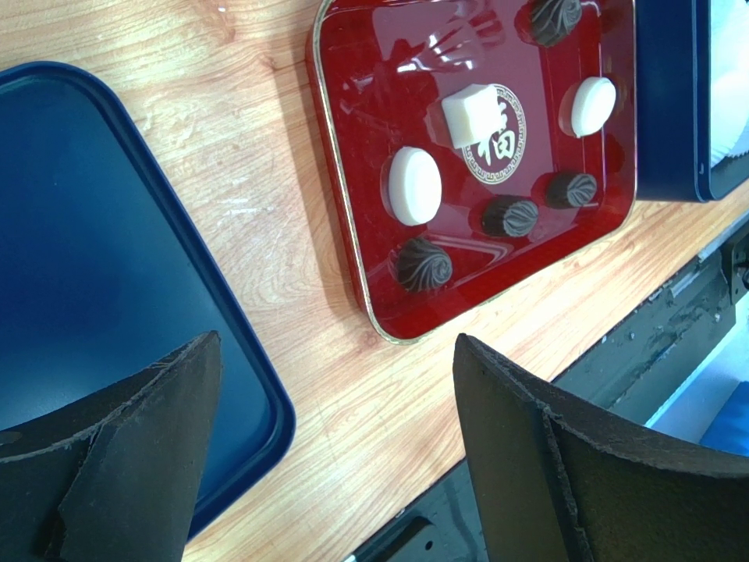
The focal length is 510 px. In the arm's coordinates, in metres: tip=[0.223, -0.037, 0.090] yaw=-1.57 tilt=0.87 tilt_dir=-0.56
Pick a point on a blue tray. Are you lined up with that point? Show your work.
Blue tray: at (29, 278)
Where the gripper would land, going straight down: (238, 302)
Gap right in the image ≈ -0.076 m
Gap up in the image ≈ 0.015 m
Image right, in the arm's axes = (cos(yaw), sin(yaw)) = (cos(-1.57), sin(-1.57)) = (0.001, -1.000)
Image up, in the arm's axes = (-sin(yaw), cos(yaw)) = (1.000, 0.001)
Move = gap right · image right + gap up · image up = -0.076 · (0.001, -1.000) + 0.015 · (1.000, 0.001) = (0.015, 0.076) m
Goal = tip + move = (0.223, -0.037) + (0.015, 0.076) = (0.238, 0.039) m
Length of the move = √(0.015² + 0.076²) = 0.077 m
Lined up (within 0.02 m)? 0.077 ≥ 0.02, so no
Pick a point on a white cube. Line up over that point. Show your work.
White cube: at (473, 112)
Where the gripper would land, going straight down: (238, 302)
Gap right in the image ≈ 0.124 m
Gap up in the image ≈ 0.088 m
Image right, in the arm's axes = (cos(yaw), sin(yaw)) = (cos(-1.57), sin(-1.57)) = (0.001, -1.000)
Image up, in the arm's axes = (-sin(yaw), cos(yaw)) = (1.000, 0.001)
Move = gap right · image right + gap up · image up = 0.124 · (0.001, -1.000) + 0.088 · (1.000, 0.001) = (0.088, -0.124) m
Goal = tip + move = (0.223, -0.037) + (0.088, -0.124) = (0.311, -0.161) m
Length of the move = √(0.088² + (-0.124)²) = 0.152 m
Lined up before the move (within 0.02 m)? 0.152 ≥ 0.02, so no
